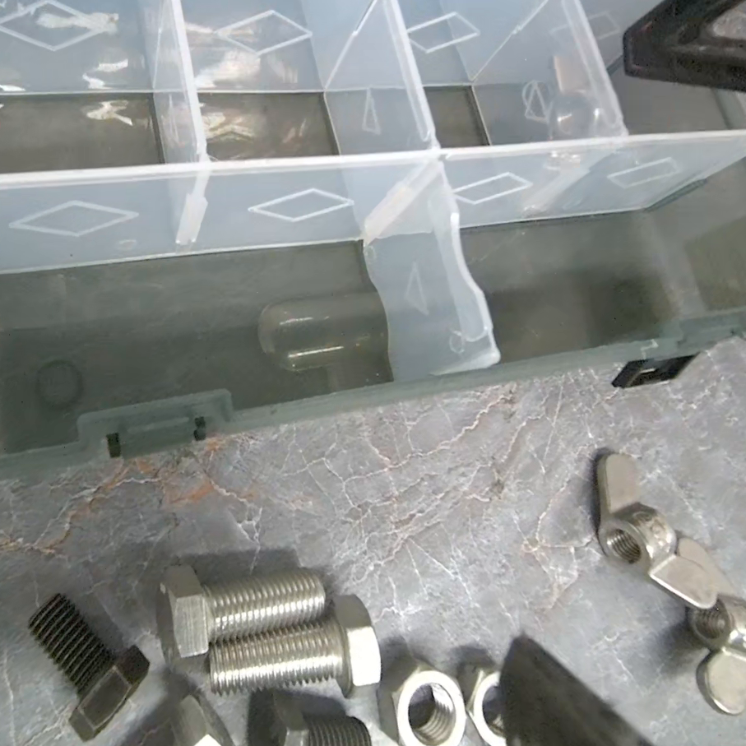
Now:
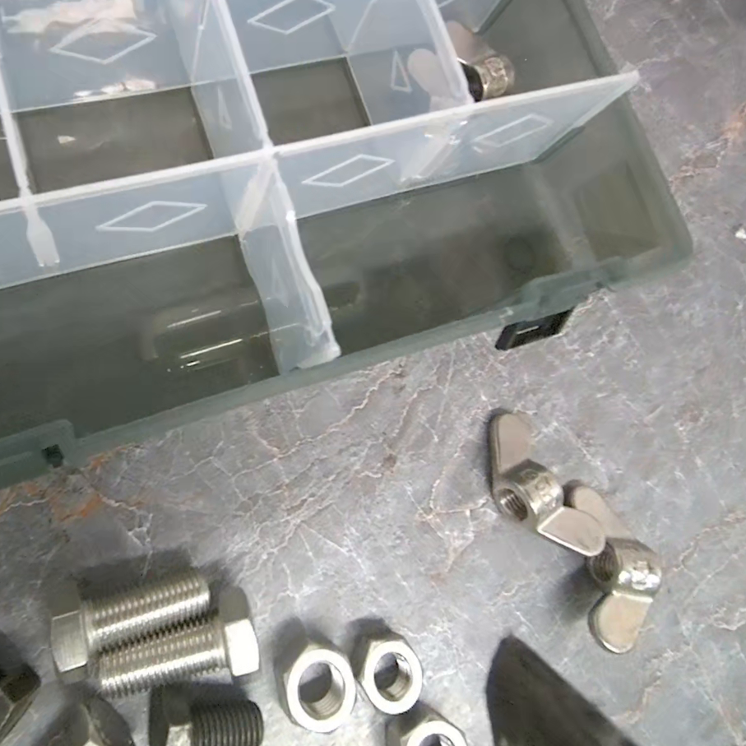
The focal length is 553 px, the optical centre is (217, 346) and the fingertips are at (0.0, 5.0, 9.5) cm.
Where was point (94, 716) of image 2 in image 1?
[206, 711]
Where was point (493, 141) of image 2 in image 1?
[623, 180]
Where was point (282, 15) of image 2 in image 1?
[431, 32]
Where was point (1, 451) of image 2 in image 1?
[154, 414]
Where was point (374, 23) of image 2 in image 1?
[508, 55]
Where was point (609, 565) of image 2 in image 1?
[717, 621]
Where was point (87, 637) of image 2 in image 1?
[207, 624]
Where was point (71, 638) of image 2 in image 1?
[194, 623]
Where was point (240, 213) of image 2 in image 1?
[373, 217]
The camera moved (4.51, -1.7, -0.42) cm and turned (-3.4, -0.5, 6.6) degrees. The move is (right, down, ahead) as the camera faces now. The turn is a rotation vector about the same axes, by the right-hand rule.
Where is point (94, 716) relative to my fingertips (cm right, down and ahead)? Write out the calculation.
Same point in image 1: (206, 711)
Lens distortion: small
Corrected for the turn = (206, 711) rotated by (3.4, 0.5, -6.6) degrees = (250, 664)
Disparity in x = 250 - 94 = 156 px
Pixels from centre = 250 - 217 = 33 px
Depth = (focal length * move right - pixels from centre * move ahead) / disparity = (553 * 4.51 - 33 * (-0.42)) / 156 = (2494.03 - (-13.86)) / 156 = 2507.89 / 156 = 16.1 cm
Right of the camera: about -3.6 cm
Down from the camera: about 10.2 cm
Offset = (right, down, depth) - fingertips = (-3.6, 10.2, 16.1) - (0.0, 5.0, 9.5) = (-3.6, 5.2, 6.6) cm
Would closing now pinch that exact spot? no
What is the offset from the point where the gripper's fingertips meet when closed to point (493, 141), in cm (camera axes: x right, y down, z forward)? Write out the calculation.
Same point in image 1: (623, 180)
Lens distortion: small
Corrected for the turn = (623, 180) rotated by (3.4, 0.5, -6.6) degrees = (615, 95)
Disparity in x = 615 - 493 = 122 px
Pixels from centre = 615 - 217 = 398 px
Depth = (focal length * move right - pixels from centre * move ahead) / disparity = (553 * 4.51 - 398 * (-0.42)) / 122 = (2494.03 - (-167.16)) / 122 = 2661.19 / 122 = 21.8 cm
Right of the camera: about 10.9 cm
Down from the camera: about -7.6 cm
Offset = (right, down, depth) - fingertips = (10.9, -7.6, 21.8) - (0.0, 5.0, 9.5) = (10.9, -12.6, 12.3) cm
Would closing now pinch that exact spot? no
